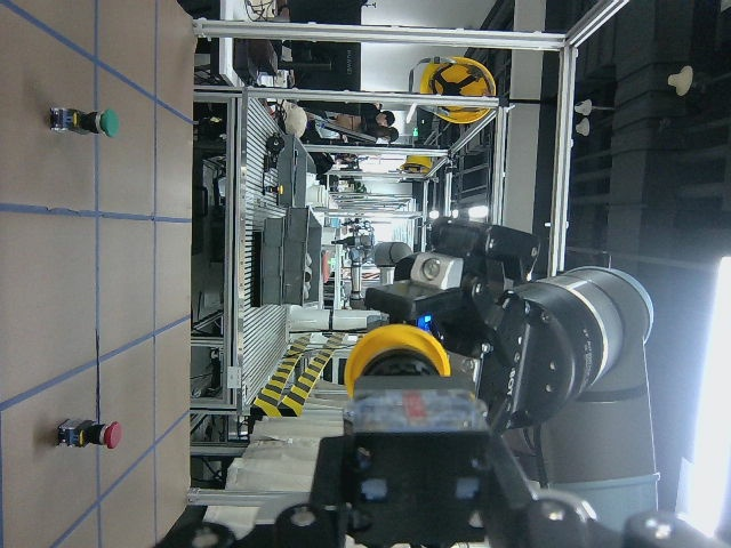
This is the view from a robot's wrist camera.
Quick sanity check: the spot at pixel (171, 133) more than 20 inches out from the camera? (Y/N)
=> Y
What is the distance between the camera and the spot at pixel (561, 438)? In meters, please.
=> 0.386 meters
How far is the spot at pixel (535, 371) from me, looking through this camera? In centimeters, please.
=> 27.4 centimeters
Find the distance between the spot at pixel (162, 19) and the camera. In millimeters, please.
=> 1081 millimeters
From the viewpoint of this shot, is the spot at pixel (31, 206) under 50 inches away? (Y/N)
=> Y
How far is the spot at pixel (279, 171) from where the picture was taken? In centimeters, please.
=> 244.0 centimeters
